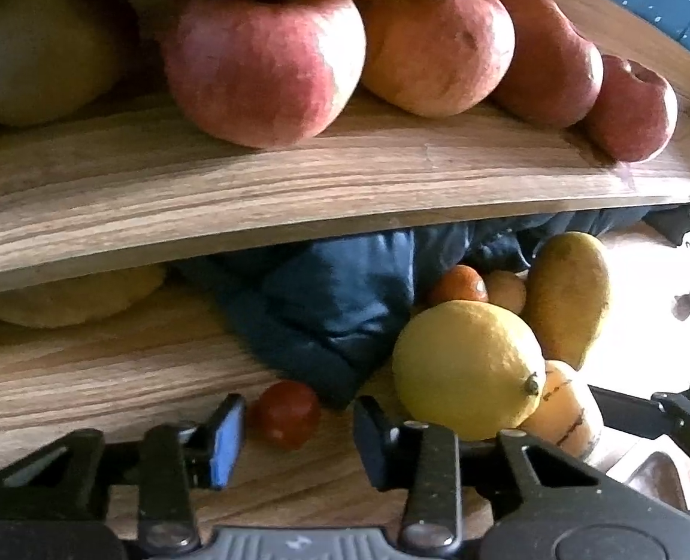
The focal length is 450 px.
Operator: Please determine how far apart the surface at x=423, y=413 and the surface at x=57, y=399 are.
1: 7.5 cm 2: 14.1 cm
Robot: 2
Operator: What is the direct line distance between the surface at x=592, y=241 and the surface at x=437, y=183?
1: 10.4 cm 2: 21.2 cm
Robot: 1
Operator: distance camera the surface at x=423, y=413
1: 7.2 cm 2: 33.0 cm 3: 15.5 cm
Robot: 3
